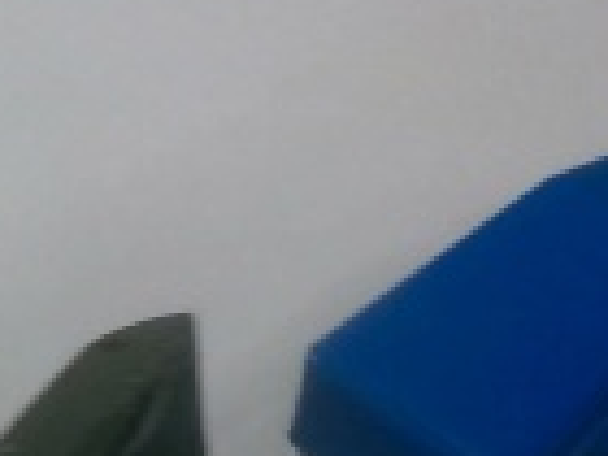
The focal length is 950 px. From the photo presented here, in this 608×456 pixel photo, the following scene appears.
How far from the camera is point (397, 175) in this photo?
0.645 feet

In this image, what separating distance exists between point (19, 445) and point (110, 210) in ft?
0.386

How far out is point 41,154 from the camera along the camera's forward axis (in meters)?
0.200

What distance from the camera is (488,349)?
0.090 metres

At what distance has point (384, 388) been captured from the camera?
0.086 m

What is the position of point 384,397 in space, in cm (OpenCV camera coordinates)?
(0.7, 1.6, 8.5)

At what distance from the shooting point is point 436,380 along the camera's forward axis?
0.285ft

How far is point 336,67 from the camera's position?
226 mm

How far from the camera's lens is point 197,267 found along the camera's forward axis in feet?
0.579

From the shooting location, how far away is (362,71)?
0.225 m

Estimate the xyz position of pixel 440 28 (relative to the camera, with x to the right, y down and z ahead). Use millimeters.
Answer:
(35, -50, 240)

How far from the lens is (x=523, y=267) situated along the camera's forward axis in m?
0.098

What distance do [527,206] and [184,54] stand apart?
138 mm

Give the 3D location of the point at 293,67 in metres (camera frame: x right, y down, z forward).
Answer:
(-0.002, -0.037, 0.226)

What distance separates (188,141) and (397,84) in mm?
51

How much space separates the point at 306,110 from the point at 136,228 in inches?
1.98
